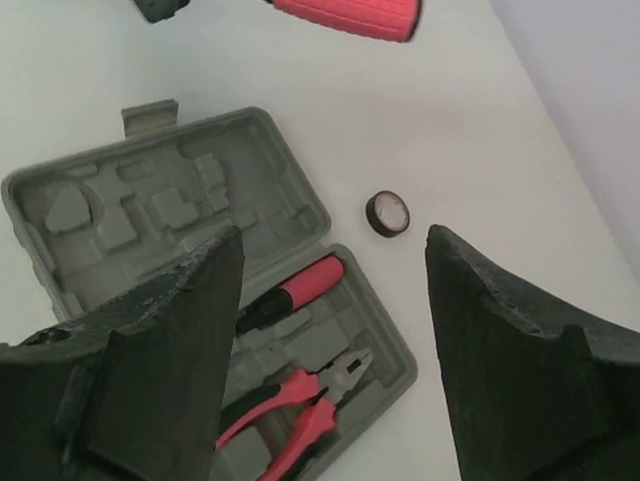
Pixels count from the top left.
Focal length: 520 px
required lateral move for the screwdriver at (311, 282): left
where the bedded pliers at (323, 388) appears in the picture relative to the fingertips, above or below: below
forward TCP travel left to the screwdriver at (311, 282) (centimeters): 9
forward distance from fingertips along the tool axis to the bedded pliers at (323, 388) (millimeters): 26
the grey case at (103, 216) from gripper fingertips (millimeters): 231
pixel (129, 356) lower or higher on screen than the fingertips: lower
